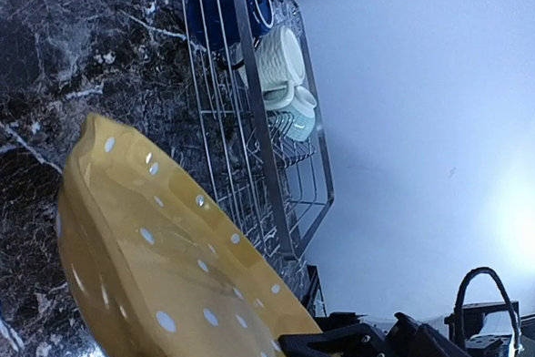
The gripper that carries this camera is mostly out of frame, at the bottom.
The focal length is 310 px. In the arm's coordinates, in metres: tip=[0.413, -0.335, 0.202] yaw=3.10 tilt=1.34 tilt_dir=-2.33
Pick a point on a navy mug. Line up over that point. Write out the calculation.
Navy mug: pixel (259, 8)
Going straight down, the gripper lands at: (28, 302)
Gap right in the picture ≈ 0.110 m
Gap up in the picture ≈ 0.348 m
Picture right, in the arm's axes = (cos(yaw), sin(yaw)) = (cos(3.10), sin(3.10)) = (-0.999, 0.042)
Picture up, in the arm's axes = (-sin(yaw), cos(yaw)) = (-0.042, -0.999)
Move = gap right × picture right + gap up × picture up = 0.110 × (-0.999, 0.042) + 0.348 × (-0.042, -0.999) = (-0.125, -0.343) m
Target = tip + move = (0.413, -0.335) + (-0.125, -0.343) = (0.288, -0.678) m
Distance to move = √((-0.125)² + (-0.343)²) = 0.365 m
Lined up to begin with (within 0.02 m)? 0.365 ≥ 0.02, so no
